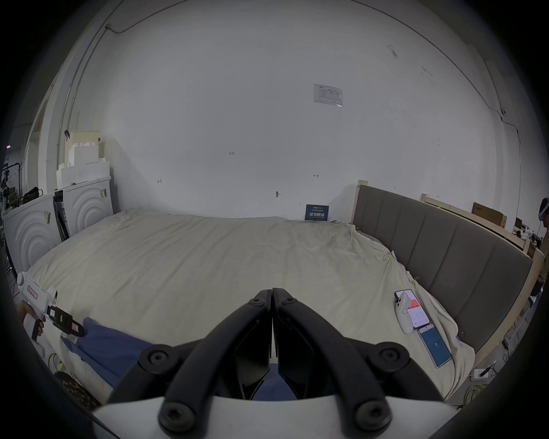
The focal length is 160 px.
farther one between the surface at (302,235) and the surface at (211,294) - the surface at (302,235)
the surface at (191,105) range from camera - 932 mm
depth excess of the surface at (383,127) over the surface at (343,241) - 180 mm
